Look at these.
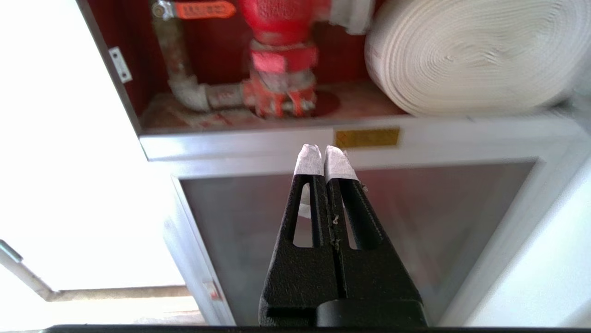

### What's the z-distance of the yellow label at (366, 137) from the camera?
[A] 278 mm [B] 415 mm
[B]

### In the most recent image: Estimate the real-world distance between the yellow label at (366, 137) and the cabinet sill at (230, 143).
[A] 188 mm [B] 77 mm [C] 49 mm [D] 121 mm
[A]

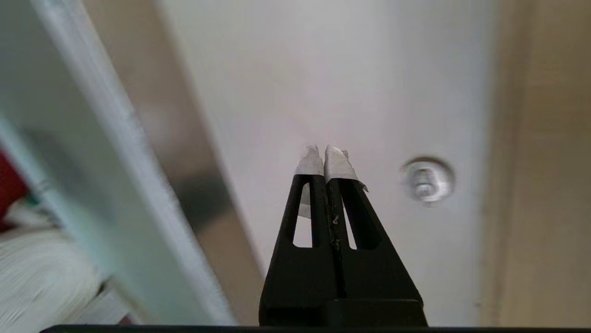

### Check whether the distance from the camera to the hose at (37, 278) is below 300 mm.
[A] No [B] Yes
[A]

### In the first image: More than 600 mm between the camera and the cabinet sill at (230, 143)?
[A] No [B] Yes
[A]

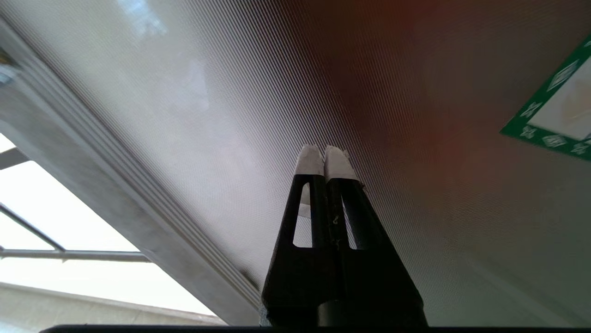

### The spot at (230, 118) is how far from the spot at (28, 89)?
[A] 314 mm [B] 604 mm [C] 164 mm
[B]

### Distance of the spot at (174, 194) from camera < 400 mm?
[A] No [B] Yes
[A]

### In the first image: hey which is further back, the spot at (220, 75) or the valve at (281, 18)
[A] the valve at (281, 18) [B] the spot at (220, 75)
[B]

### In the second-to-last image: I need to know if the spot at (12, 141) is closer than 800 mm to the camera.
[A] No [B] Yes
[B]

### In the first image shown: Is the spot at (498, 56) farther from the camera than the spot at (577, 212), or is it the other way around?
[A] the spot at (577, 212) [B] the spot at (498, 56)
[A]

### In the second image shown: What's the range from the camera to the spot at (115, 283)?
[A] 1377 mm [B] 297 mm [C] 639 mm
[C]

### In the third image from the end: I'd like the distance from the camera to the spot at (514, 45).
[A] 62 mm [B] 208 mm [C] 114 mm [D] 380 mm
[D]

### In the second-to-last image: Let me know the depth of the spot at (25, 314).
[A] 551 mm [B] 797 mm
[A]

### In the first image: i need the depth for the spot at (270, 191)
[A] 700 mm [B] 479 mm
[B]

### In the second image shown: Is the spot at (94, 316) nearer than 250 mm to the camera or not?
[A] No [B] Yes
[A]

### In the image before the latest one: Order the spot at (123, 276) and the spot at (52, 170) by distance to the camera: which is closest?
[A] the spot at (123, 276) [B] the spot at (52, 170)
[B]

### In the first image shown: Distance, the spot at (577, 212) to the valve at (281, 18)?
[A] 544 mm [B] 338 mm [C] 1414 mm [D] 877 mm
[A]

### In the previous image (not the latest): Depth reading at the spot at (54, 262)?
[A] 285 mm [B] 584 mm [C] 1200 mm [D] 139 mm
[B]

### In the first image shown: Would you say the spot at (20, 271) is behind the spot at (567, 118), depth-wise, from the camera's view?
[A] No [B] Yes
[B]

